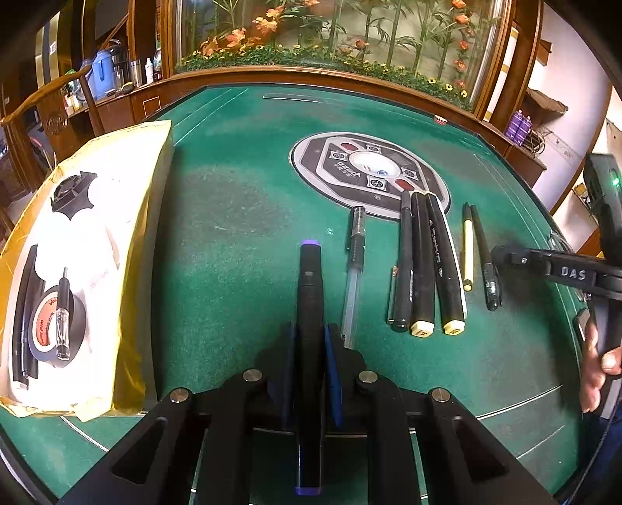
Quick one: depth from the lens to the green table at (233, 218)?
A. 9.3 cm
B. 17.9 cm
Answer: B.
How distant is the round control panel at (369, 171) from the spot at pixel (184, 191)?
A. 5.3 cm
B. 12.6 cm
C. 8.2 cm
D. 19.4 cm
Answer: D.
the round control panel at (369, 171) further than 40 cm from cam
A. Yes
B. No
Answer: B.
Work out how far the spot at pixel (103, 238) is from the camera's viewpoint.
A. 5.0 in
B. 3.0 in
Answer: A.
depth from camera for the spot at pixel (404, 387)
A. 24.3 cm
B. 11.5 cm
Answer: B.
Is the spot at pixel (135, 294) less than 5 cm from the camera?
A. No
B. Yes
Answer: A.
